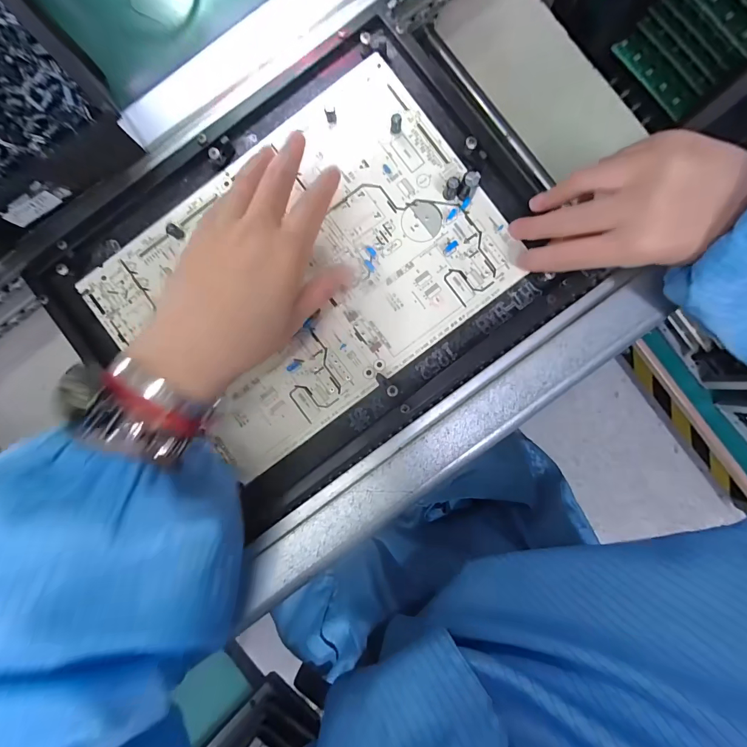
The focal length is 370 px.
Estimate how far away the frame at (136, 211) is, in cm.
27.6
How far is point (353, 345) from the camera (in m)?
0.274
